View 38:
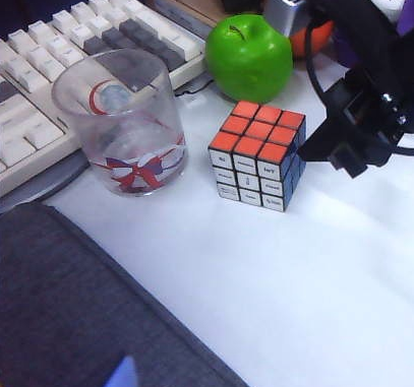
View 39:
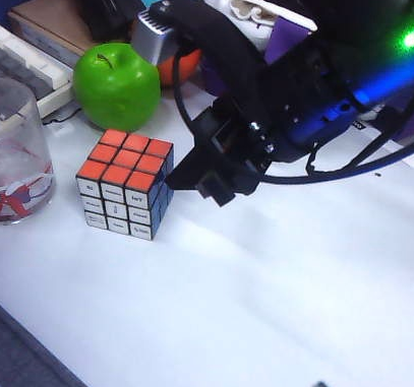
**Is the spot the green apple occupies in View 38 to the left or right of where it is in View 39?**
right

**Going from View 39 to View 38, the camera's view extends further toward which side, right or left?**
left

